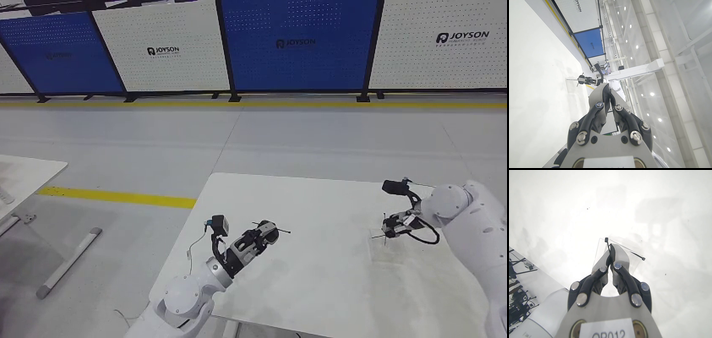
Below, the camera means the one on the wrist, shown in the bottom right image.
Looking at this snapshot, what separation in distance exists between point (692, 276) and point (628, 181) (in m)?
0.23

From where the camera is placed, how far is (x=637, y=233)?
15.7 cm

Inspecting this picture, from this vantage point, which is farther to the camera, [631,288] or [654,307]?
[654,307]

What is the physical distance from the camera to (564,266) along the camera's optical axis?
0.30 m

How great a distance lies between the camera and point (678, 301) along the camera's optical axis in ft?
0.55

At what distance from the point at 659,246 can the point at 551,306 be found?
61.3 centimetres

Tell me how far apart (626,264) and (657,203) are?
4.86 inches

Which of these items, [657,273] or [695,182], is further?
[657,273]

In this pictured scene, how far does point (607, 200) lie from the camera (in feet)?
0.50

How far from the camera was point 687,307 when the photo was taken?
16.3 cm

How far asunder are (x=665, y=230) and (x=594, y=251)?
0.18 meters

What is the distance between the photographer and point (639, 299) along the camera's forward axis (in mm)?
56

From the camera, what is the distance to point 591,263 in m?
0.24

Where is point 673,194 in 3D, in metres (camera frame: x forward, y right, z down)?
(0.116, 0.096, -0.088)

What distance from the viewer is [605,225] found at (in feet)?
0.58

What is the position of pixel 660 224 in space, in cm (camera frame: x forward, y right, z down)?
(13.7, 8.7, -4.6)

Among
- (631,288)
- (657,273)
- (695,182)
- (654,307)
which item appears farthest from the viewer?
(654,307)

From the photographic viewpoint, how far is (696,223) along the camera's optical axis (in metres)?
0.12

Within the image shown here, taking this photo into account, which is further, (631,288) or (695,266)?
(695,266)

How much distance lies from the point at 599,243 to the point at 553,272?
33.0cm

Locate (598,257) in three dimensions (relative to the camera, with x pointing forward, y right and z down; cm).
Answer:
(21.8, -5.2, 2.7)

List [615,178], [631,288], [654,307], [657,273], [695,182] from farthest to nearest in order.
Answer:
1. [654,307]
2. [657,273]
3. [615,178]
4. [695,182]
5. [631,288]

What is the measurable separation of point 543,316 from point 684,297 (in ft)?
2.00
